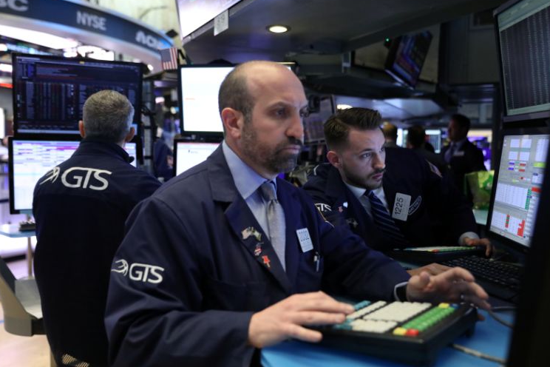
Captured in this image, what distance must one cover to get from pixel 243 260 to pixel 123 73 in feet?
7.05

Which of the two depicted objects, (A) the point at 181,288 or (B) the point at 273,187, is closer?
(A) the point at 181,288

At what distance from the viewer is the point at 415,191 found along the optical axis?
227 cm

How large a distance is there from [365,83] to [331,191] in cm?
390

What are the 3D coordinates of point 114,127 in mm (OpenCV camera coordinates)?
(-713, -247, 2054)

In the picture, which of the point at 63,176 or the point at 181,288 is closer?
the point at 181,288

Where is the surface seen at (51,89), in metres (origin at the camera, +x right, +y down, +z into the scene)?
(-1.34, -0.56, 2.77)

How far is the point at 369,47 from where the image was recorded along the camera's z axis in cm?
509

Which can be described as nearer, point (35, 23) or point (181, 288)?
point (181, 288)

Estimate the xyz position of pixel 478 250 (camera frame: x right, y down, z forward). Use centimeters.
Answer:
(83, 27, 188)

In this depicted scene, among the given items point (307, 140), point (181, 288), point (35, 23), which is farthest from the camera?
point (35, 23)

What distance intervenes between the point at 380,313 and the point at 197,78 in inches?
86.9

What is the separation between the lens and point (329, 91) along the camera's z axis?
5852mm

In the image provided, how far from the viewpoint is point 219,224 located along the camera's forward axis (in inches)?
44.7

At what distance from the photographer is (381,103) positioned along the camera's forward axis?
29.3 ft

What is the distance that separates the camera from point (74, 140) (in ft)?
9.34

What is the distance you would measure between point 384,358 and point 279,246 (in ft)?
1.44

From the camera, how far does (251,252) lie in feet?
3.72

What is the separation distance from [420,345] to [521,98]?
1.24 metres

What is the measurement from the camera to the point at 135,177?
1.93 metres

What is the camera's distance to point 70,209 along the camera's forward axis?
5.86 feet

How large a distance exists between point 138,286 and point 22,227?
212 centimetres

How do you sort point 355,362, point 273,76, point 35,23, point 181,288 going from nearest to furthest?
point 355,362 → point 181,288 → point 273,76 → point 35,23
